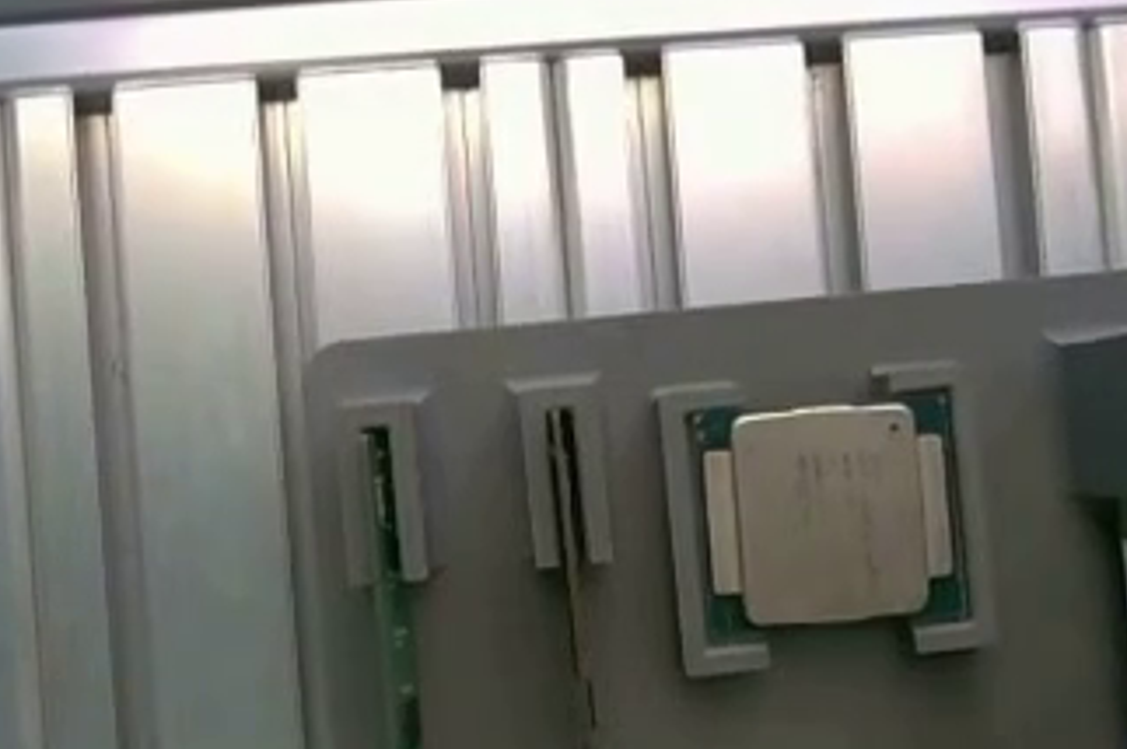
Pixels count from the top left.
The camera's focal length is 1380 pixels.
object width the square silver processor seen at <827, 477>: 4 centimeters
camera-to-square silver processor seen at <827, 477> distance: 28 centimeters
